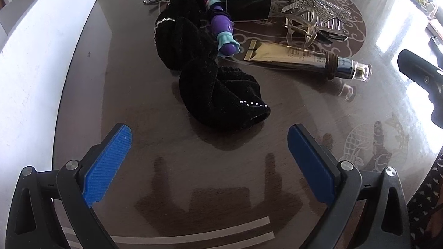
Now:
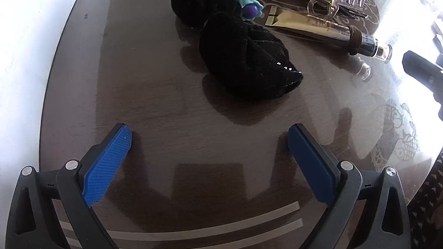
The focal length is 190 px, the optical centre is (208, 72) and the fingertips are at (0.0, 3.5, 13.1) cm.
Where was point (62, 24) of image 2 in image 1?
[68, 61]
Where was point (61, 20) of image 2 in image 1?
[67, 57]
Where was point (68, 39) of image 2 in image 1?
[74, 76]
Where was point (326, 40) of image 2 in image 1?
[302, 69]
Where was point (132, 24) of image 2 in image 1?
[130, 63]
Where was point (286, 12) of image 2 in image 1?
[264, 45]
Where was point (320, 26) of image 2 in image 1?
[295, 55]
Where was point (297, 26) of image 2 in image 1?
[274, 58]
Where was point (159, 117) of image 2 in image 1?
[151, 145]
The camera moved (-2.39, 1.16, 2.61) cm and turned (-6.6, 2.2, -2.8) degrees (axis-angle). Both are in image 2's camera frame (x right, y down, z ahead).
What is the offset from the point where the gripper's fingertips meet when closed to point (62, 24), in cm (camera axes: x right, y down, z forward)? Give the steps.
In image 1: (68, 61)
Lens distortion: too large to triangulate
Depth ≈ 19.2 cm
Right of the camera ≈ -19.5 cm
Down from the camera ≈ -6.4 cm
From the fingertips = (right, down, depth) - fingertips = (-19.5, -6.4, 19.2) - (0.0, 3.5, 13.1) = (-19.5, -9.9, 6.1) cm
Between the fingers? no
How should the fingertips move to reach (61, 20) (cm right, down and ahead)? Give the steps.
In image 1: (67, 57)
Lens distortion: too large to triangulate
Depth ≈ 19.0 cm
Right of the camera ≈ -19.6 cm
Down from the camera ≈ -7.0 cm
From the fingertips = (right, down, depth) - fingertips = (-19.6, -7.0, 19.0) - (0.0, 3.5, 13.1) = (-19.6, -10.5, 5.9) cm
Between the fingers? no
